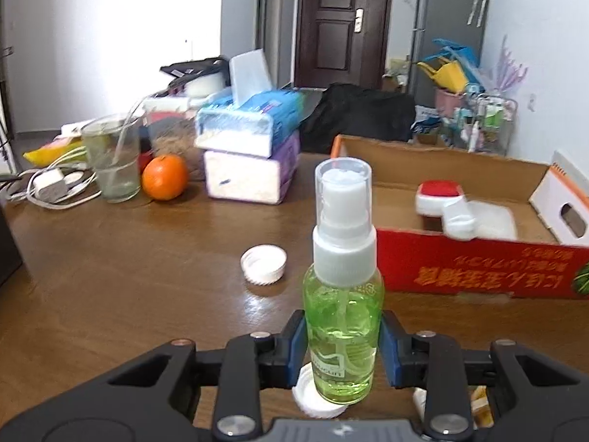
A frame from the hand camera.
Q: Estimate the physical length of the white cap @ x=344, y=232 from the picture.
A. 41 millimetres B. 6 millimetres C. 21 millimetres D. 11 millimetres
A: A
Q: quick check: the cardboard box @ x=561, y=254 or the white cap @ x=344, y=232 closer to cam?
A. the white cap B. the cardboard box
A: A
Q: Ignore everything else; how wide is the white cap @ x=344, y=232?
A. 35 millimetres B. 75 millimetres C. 16 millimetres
A: C
